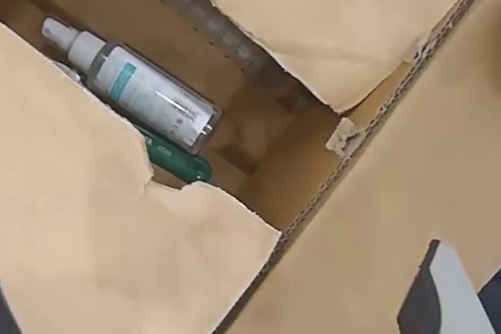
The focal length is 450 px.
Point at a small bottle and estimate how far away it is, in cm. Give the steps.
Position in the image: (125, 78)
Endpoints: (43, 24), (208, 134)
Size in the image = √((208 − 43)² + (134 − 24)²) = 198 px
Real size ≈ 14.1 cm
Depth = focal length × real size / size in the image = 450 × 14.1 / 198 = 32.0 cm
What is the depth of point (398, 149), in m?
0.217
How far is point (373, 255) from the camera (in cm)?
22.8
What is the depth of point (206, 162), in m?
0.355
